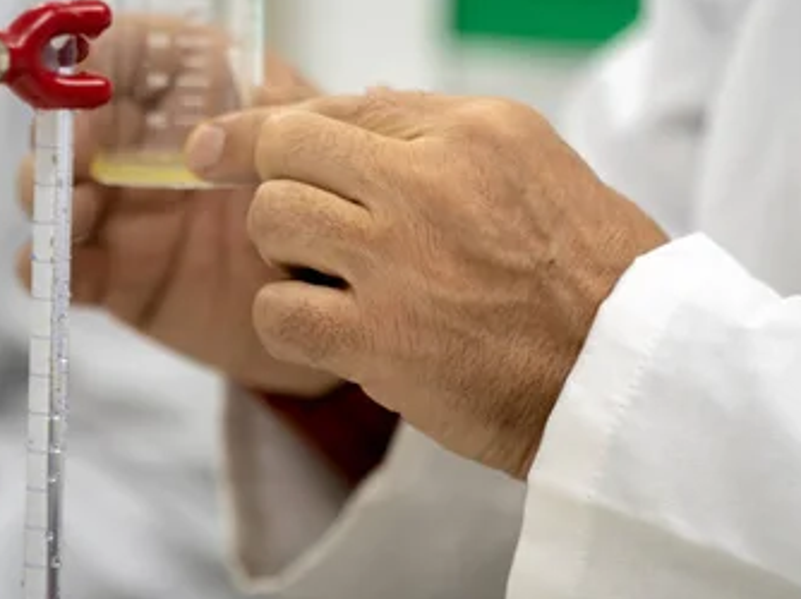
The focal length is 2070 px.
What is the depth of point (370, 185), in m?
0.71
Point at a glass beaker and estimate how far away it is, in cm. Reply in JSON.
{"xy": [176, 46], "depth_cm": 78.6}
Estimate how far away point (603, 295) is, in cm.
74.0
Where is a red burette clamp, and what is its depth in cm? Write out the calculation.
Location: (44, 49)
Edge pixels: (44, 109), (68, 1)
Size in the image = sqrt((68 - 44)^2 + (109 - 1)^2) = 111 px
Physical size: about 3.5 cm
Distance = focal length * physical size / size in the image = 2070 * 3.5 / 111 = 65.3 cm
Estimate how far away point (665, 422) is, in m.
0.72
